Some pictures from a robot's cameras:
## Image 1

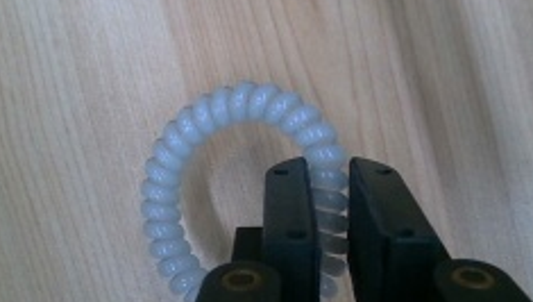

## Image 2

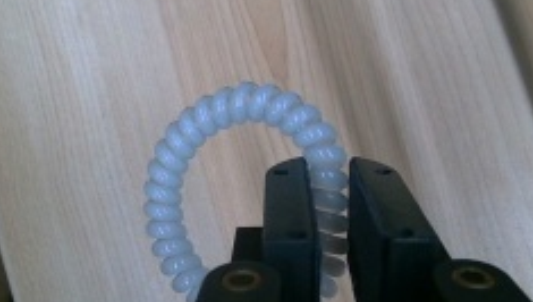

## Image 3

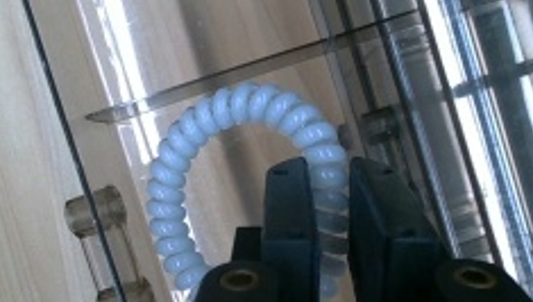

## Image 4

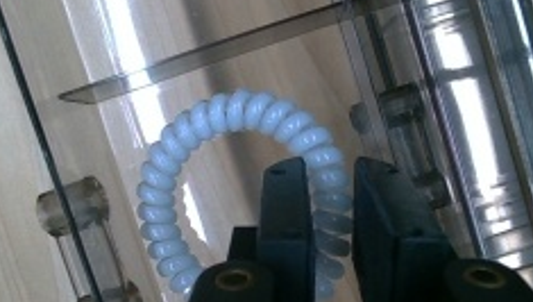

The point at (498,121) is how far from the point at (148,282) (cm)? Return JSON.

{"value_cm": 14.9}

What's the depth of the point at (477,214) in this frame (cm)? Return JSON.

{"value_cm": 18.9}

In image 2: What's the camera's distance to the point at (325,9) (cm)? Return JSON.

{"value_cm": 19.1}

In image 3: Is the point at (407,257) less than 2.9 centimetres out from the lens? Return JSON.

{"value": false}

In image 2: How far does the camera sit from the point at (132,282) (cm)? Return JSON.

{"value_cm": 18.7}

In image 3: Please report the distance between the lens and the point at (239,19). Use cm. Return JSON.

{"value_cm": 20.8}

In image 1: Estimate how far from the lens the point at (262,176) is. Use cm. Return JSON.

{"value_cm": 13.3}

